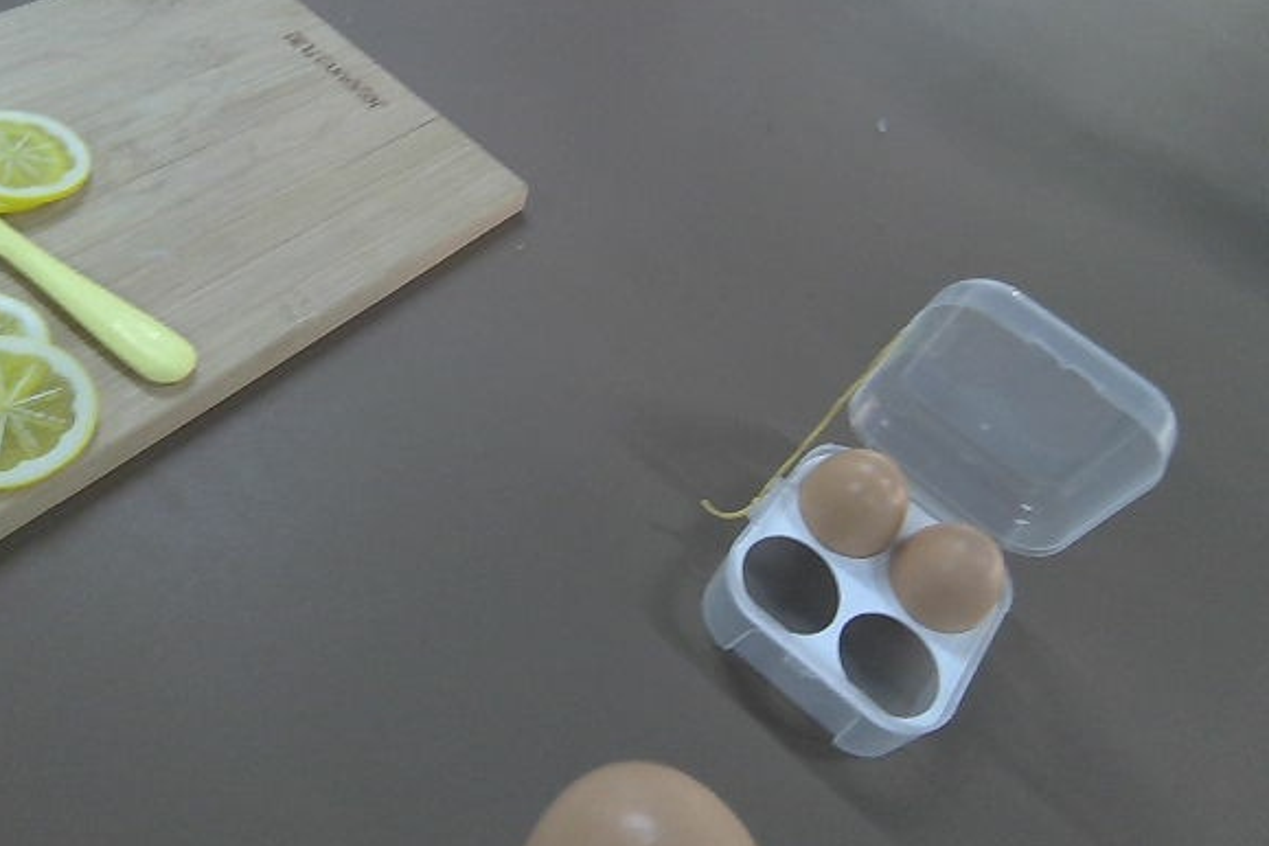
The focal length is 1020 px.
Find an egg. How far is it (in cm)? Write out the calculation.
Pixel: (634, 831)
Endpoints: (531, 831), (748, 831)
Apparent size = 748 − 531 = 217 px
Real size ≈ 3.5 cm
Distance from the camera = focal length × real size / apparent size = 1020 × 3.5 / 217 = 16.5 cm
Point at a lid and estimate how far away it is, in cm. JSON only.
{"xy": [1024, 432], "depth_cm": 39.8}
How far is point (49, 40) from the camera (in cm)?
49.2
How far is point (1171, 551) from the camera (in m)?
0.51
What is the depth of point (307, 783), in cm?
33.8
